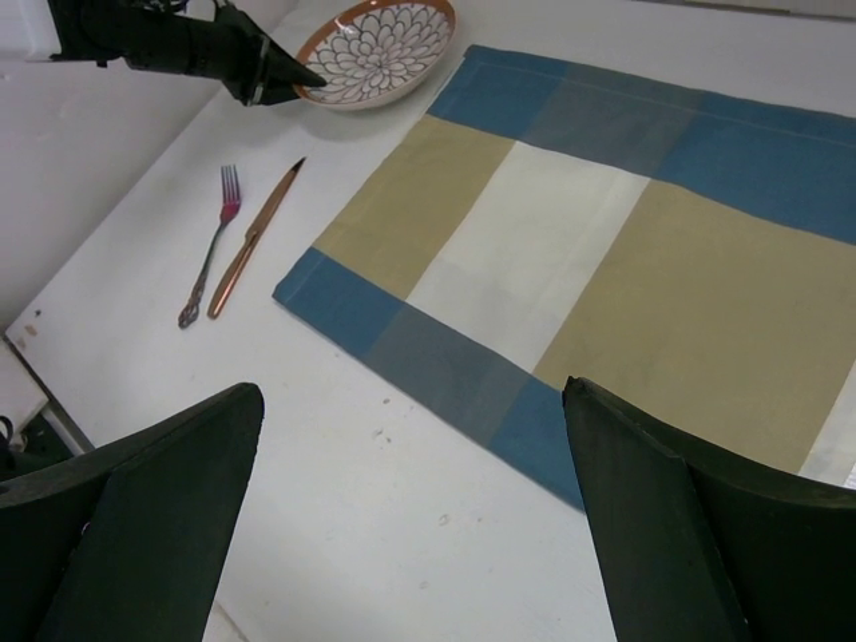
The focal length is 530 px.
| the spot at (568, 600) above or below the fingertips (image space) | below |
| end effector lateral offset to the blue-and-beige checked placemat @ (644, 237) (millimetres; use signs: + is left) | -176 |
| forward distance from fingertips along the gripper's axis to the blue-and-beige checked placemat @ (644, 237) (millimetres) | 240 |
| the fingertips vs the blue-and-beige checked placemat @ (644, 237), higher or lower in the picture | lower |
